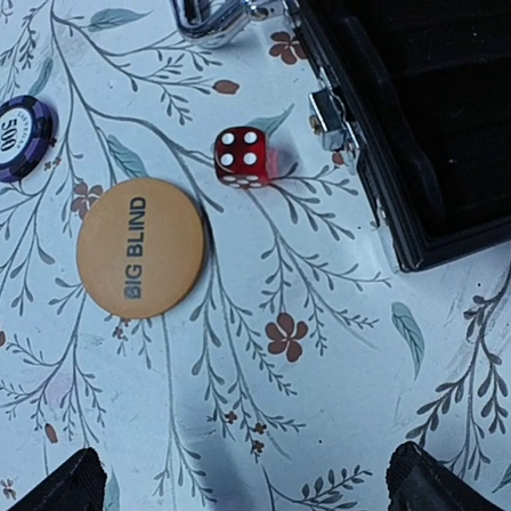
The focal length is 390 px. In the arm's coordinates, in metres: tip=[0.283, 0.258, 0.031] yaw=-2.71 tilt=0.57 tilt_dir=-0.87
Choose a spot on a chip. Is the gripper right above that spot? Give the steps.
Chip: pixel (17, 134)
Spot straight below the gripper: (259, 440)
Offset right in the picture ≈ -0.098 m
Offset up in the picture ≈ 0.118 m
Picture right, in the arm's axes = (cos(yaw), sin(yaw)) = (cos(-2.71), sin(-2.71)) = (-0.908, -0.418)
Picture up, in the arm's axes = (-sin(yaw), cos(yaw)) = (0.418, -0.908)
Move = offset right × picture right + offset up × picture up = -0.098 × (-0.908, -0.418) + 0.118 × (0.418, -0.908) = (0.138, -0.066) m
Target = tip + move = (0.283, 0.258) + (0.138, -0.066) = (0.421, 0.192) m
Length of the move = √(0.138² + (-0.066)²) = 0.153 m
Lined up (within 0.02 m)? 0.153 ≥ 0.02, so no
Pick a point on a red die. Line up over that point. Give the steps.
Red die: pixel (241, 147)
Spot straight below the gripper: (259, 440)
Offset right in the picture ≈ 0.000 m
Offset up in the picture ≈ 0.090 m
Picture right, in the arm's axes = (cos(yaw), sin(yaw)) = (cos(-2.71), sin(-2.71)) = (-0.908, -0.418)
Picture up, in the arm's axes = (-sin(yaw), cos(yaw)) = (0.418, -0.908)
Move = offset right × picture right + offset up × picture up = 0.000 × (-0.908, -0.418) + 0.090 × (0.418, -0.908) = (0.038, -0.082) m
Target = tip + move = (0.283, 0.258) + (0.038, -0.082) = (0.321, 0.176) m
Length of the move = √(0.038² + (-0.082)²) = 0.090 m
Lined up before the move (within 0.02 m)? 0.090 ≥ 0.02, so no
